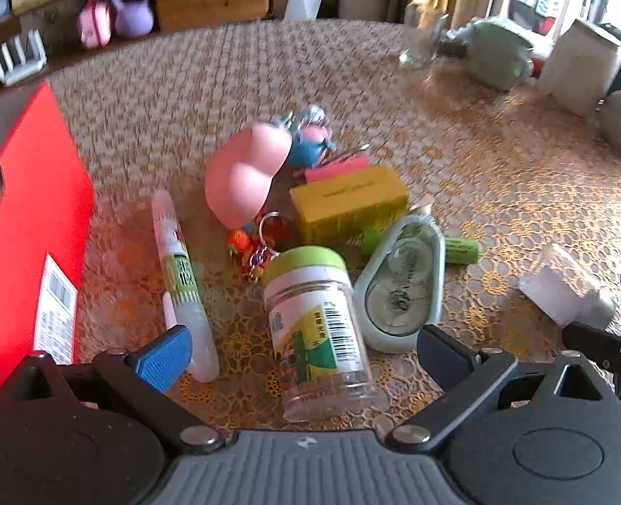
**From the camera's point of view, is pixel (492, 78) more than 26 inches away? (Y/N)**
N

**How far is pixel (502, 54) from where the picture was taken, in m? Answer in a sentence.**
Looking through the camera, pixel (502, 54) is about 0.353 metres away.

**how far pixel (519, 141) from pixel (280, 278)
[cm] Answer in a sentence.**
The estimated distance from pixel (280, 278) to pixel (519, 141) is 31.1 centimetres.

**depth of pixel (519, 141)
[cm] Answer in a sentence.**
The camera sees pixel (519, 141) at a depth of 32.6 centimetres.

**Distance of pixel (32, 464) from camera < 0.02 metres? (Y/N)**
N

